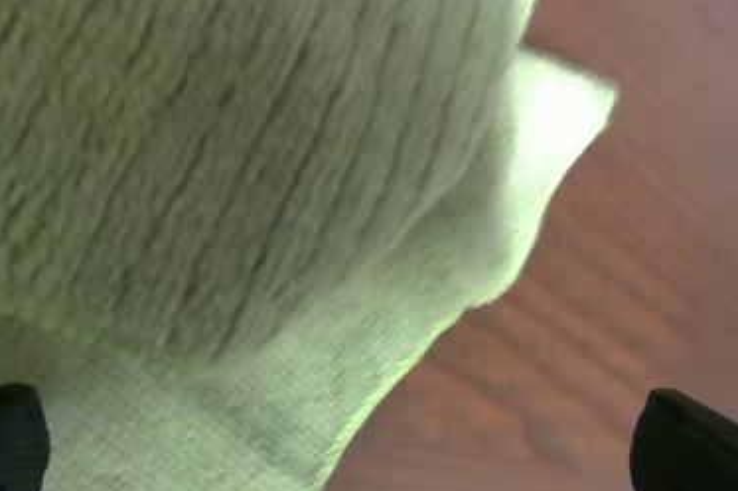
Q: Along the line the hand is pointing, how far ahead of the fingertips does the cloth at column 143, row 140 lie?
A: 1 cm
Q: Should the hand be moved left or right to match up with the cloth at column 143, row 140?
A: left
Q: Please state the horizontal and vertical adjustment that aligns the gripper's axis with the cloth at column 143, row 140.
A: left by 3 cm, up by 4 cm
